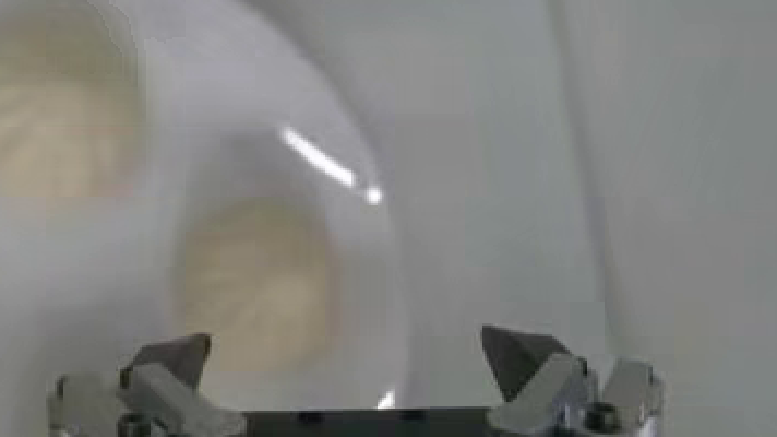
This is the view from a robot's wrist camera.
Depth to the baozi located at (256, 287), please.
14.1 inches
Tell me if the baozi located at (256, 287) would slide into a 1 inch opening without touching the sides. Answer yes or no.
no
